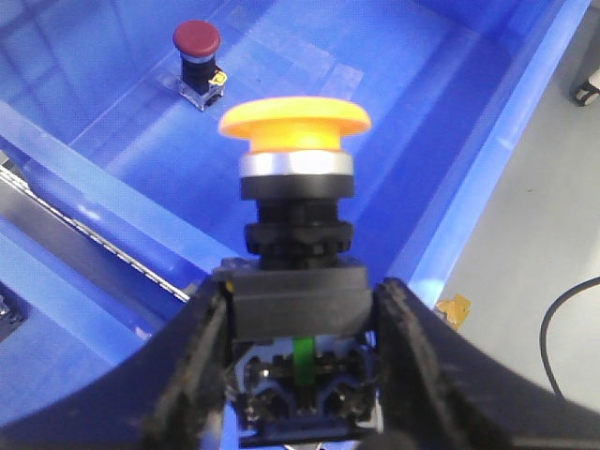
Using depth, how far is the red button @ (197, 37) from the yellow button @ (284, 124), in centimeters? 30.4 centimeters.
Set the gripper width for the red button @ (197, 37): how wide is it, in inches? 1.5 inches.
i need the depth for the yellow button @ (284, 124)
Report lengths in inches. 4.4 inches.
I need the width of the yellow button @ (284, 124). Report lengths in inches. 0.5 inches.
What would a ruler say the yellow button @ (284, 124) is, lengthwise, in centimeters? 3.9 centimeters.
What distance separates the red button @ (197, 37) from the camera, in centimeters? 38.1 centimeters.
